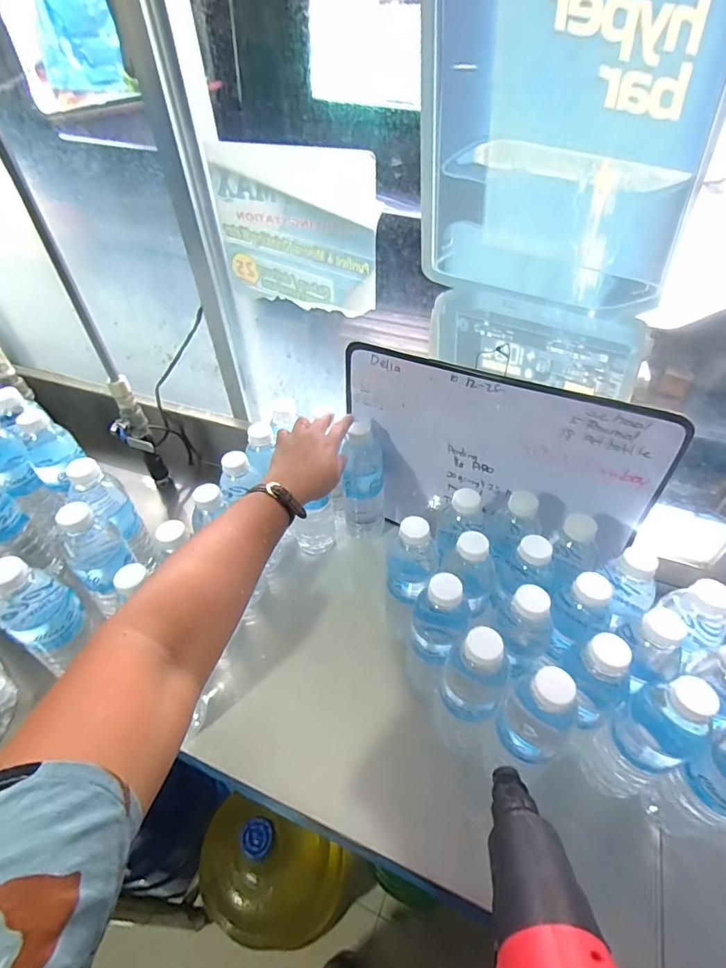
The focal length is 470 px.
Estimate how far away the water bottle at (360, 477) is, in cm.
70.0
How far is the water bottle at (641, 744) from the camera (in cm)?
43.0
